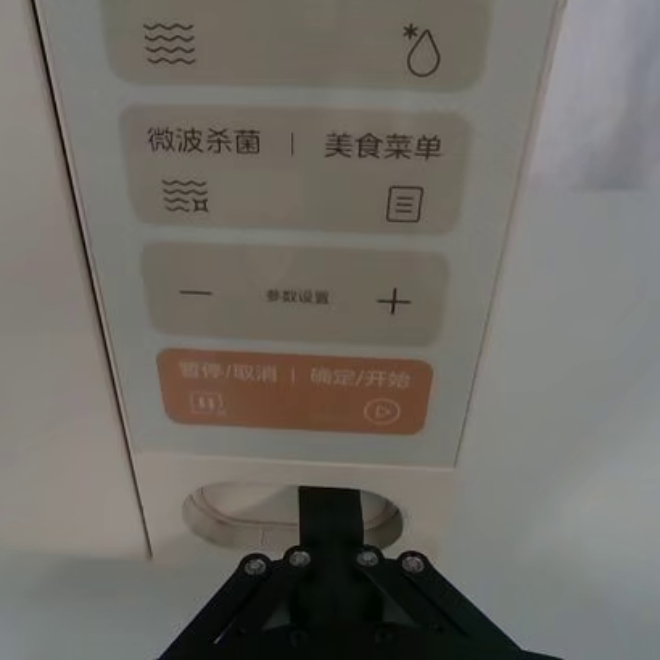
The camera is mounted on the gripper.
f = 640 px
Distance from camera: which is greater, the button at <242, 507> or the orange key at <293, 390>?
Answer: button
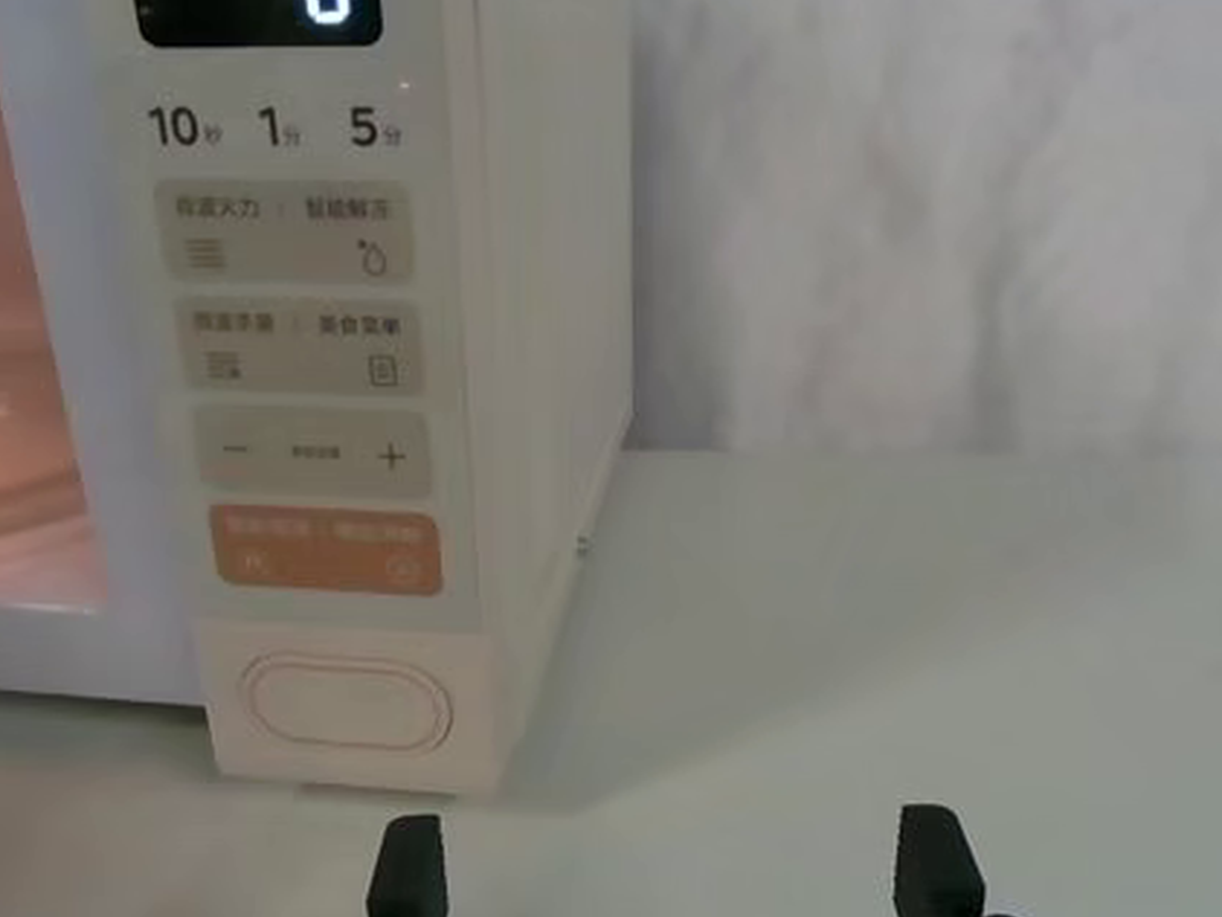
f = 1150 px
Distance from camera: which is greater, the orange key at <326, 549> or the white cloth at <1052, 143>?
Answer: white cloth
